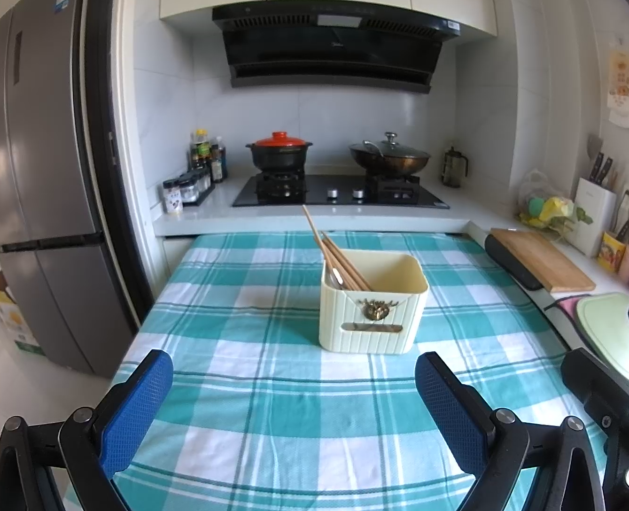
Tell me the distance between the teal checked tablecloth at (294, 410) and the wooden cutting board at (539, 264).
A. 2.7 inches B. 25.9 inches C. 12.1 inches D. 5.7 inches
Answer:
B
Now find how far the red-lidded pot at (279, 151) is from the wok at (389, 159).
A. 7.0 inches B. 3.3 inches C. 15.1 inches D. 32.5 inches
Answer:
C
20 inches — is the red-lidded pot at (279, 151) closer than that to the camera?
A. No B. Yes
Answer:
A
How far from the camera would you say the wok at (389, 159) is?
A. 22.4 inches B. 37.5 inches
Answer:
B
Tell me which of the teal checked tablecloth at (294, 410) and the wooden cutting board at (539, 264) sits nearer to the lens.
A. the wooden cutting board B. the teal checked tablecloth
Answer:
B
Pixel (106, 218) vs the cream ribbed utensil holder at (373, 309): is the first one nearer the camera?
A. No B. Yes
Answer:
A
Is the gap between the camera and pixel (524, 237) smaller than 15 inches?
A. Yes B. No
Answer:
B
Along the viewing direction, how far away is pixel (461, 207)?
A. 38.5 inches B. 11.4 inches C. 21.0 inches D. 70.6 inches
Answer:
A
